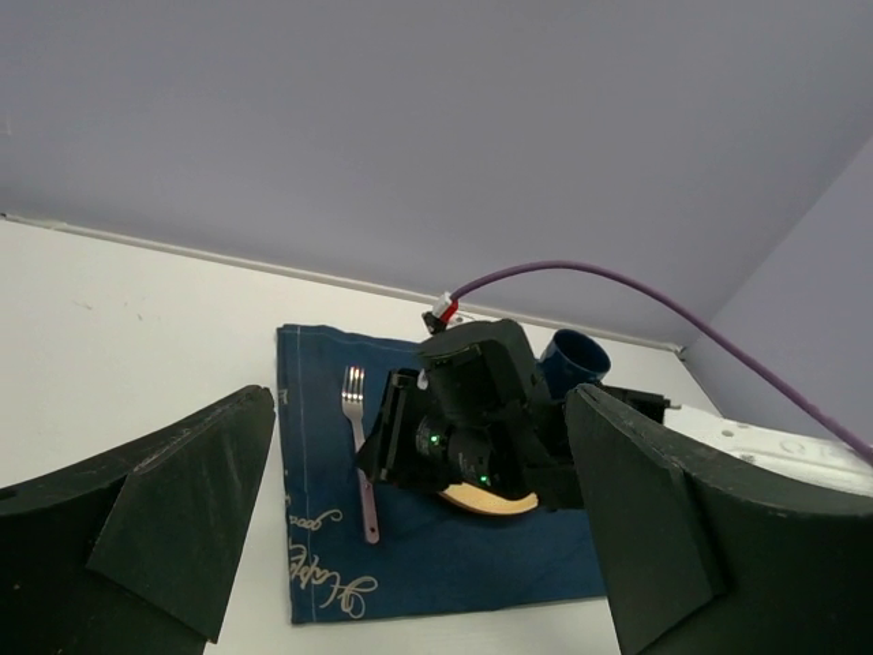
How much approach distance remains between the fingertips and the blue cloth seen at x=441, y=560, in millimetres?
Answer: ~68 millimetres.
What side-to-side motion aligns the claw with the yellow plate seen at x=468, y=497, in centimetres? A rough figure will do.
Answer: Right 4 centimetres.
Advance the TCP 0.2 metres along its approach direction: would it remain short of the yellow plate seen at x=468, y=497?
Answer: No.
